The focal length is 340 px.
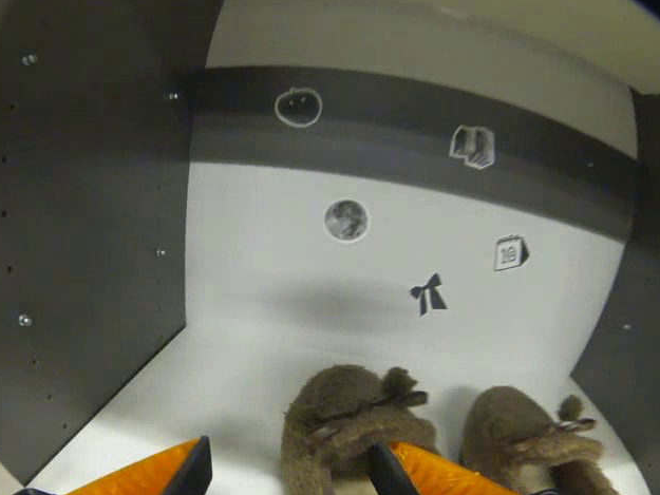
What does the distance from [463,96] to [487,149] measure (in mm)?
60

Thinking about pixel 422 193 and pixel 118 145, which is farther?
pixel 422 193

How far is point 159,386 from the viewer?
0.812ft

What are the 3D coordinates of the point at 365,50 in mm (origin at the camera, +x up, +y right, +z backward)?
(209, 37, -261)

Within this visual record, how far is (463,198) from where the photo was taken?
0.300 meters

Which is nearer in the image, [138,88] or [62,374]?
[62,374]

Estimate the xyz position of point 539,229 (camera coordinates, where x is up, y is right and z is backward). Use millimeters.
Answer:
(30, 214, -300)

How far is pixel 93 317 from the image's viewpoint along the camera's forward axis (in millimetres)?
194

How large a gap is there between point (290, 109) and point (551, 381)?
46.5cm

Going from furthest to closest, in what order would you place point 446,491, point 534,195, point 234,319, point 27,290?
1. point 234,319
2. point 534,195
3. point 27,290
4. point 446,491

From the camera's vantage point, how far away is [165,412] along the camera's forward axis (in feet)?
0.707

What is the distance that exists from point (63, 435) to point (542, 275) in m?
0.466

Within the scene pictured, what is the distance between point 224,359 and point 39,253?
0.748 feet

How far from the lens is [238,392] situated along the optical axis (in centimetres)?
26.4

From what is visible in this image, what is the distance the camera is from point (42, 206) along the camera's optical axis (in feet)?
0.451

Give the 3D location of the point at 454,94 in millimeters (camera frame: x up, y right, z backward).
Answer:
(164, 115, -268)

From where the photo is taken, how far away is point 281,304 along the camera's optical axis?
1.148 ft

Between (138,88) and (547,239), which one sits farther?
(547,239)

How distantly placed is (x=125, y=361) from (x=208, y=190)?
0.199 m

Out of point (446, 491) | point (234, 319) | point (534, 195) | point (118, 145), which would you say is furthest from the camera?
point (234, 319)

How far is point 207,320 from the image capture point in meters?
0.361

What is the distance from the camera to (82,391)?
0.576 ft

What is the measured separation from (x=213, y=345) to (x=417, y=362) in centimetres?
23.4
